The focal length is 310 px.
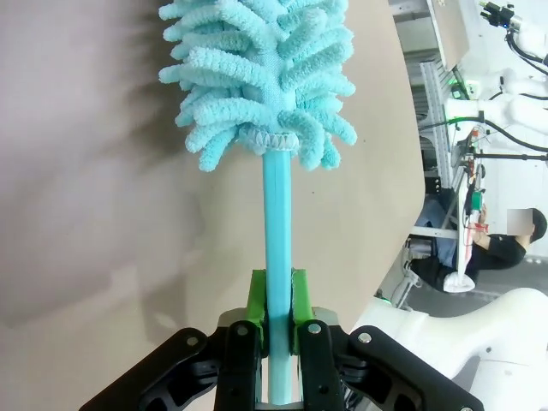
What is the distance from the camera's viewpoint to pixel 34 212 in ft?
0.34

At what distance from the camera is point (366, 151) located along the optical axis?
0.30m

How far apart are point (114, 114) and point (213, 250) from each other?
0.09 meters

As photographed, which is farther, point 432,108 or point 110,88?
point 432,108

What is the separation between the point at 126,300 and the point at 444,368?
0.41 meters

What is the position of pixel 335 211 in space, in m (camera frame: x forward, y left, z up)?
(0.265, -0.048, 0.007)

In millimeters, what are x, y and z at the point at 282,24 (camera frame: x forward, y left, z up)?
(97, -1, 70)

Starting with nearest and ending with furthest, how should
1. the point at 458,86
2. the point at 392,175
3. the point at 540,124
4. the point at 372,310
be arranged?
the point at 392,175, the point at 372,310, the point at 540,124, the point at 458,86

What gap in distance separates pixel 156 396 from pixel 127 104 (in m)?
0.13

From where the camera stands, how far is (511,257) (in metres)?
1.45

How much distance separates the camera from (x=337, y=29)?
10.5 cm

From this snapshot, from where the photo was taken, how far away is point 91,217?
123 millimetres

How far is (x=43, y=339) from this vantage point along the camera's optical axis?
10.5 centimetres

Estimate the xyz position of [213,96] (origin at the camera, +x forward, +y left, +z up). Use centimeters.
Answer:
(10.9, 2.5, 4.7)

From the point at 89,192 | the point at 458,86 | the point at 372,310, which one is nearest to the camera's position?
the point at 89,192

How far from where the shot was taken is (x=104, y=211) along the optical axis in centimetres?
12.8

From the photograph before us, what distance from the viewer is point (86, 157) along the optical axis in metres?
0.12

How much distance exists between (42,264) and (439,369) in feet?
1.50

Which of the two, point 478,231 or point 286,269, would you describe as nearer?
point 286,269

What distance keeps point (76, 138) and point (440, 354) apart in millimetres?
460

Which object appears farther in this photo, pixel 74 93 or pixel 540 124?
pixel 540 124

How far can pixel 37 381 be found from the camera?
9.9 centimetres

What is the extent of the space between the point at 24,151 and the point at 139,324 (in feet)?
0.33
